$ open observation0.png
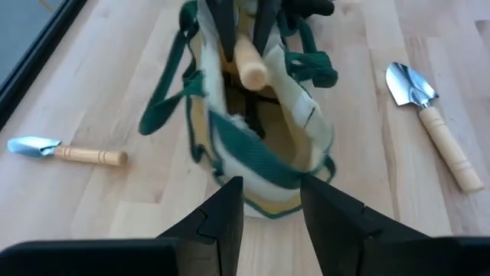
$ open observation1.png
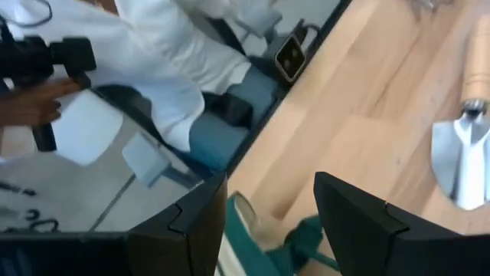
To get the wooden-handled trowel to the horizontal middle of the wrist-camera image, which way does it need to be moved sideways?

left

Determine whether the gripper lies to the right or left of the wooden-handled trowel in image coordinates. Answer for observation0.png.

left

